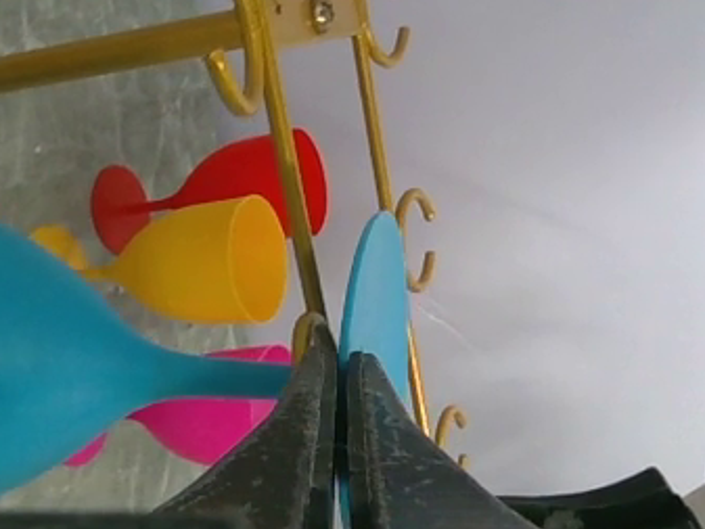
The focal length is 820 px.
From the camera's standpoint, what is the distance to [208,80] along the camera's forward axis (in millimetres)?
821

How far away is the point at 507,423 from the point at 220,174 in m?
0.418

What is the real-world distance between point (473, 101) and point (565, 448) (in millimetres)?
358

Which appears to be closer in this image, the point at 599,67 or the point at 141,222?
the point at 141,222

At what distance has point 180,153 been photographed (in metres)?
0.762

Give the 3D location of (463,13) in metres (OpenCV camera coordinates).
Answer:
(0.104, -0.237, 0.768)

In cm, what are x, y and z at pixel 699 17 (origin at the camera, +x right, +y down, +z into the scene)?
(30.2, -21.5, 70.7)

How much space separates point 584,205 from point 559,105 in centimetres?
9.7

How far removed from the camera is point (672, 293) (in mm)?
762

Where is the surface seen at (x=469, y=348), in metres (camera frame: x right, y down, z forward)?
(0.119, 0.085, 0.832)

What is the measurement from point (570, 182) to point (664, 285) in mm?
129

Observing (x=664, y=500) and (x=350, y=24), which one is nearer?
(x=350, y=24)

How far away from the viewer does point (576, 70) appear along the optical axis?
2.452ft

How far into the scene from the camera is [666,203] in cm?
74.7

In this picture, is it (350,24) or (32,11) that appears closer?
(350,24)

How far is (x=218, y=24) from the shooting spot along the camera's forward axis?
0.672 feet

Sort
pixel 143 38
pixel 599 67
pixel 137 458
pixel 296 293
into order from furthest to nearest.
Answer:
pixel 296 293 → pixel 599 67 → pixel 137 458 → pixel 143 38

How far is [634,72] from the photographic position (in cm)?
73.2

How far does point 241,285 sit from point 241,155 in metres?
0.106

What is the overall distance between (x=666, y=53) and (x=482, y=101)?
16.8 centimetres

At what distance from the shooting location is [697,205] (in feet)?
2.424

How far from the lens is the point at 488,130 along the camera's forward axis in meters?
0.782

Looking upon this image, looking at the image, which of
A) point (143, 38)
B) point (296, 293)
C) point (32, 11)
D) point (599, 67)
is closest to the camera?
point (143, 38)
